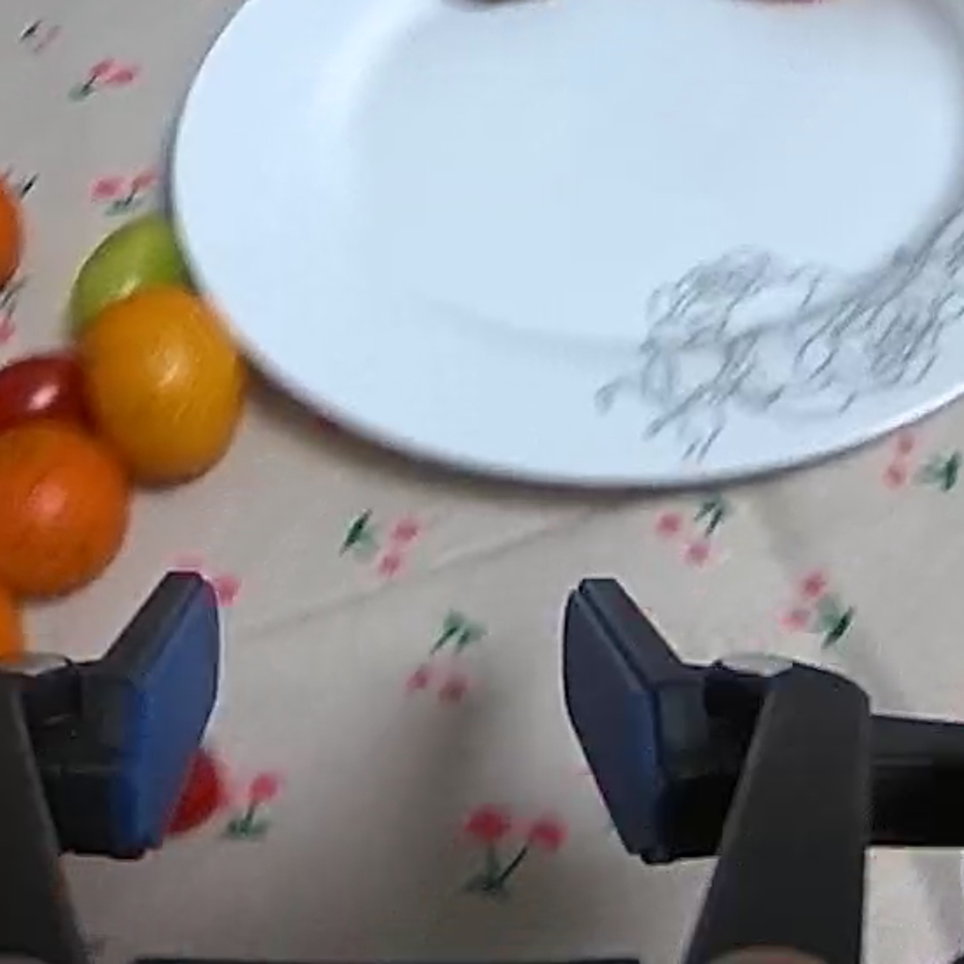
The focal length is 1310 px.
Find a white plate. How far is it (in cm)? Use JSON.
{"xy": [658, 217], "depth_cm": 25.7}
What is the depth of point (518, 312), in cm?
24.6
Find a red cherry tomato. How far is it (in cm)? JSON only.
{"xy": [27, 391], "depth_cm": 24.7}
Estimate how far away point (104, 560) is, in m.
0.228
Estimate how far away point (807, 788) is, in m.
0.077
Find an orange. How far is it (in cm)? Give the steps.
Pixel: (161, 366)
Opposite edges: (140, 290), (191, 478)
Size in the image = sqrt((191 - 140)^2 + (478 - 290)^2) = 195 px
Actual size: about 3.5 cm
Distance from the camera = focal length * actual size / size in the image = 1310 * 3.5 / 195 = 23.5 cm
